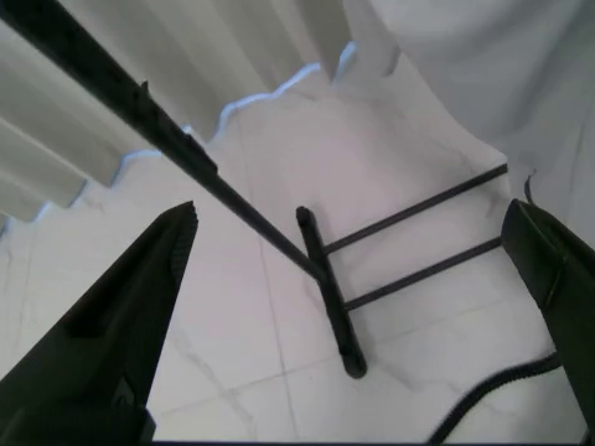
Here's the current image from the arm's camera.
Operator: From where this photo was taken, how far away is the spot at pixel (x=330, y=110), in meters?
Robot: Looking through the camera, the spot at pixel (x=330, y=110) is about 1.111m away.
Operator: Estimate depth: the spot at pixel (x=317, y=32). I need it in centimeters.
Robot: From where the picture was taken, the spot at pixel (x=317, y=32) is about 105.1cm away.
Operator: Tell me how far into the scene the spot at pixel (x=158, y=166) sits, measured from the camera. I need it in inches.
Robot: The camera sees the spot at pixel (x=158, y=166) at a depth of 51.2in.
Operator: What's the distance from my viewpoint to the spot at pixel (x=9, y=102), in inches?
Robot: The spot at pixel (x=9, y=102) is at a depth of 41.8in.
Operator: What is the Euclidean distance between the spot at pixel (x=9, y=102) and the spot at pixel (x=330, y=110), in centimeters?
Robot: The estimated distance from the spot at pixel (x=330, y=110) to the spot at pixel (x=9, y=102) is 83.2cm.
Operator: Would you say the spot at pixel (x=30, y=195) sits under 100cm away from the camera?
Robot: no
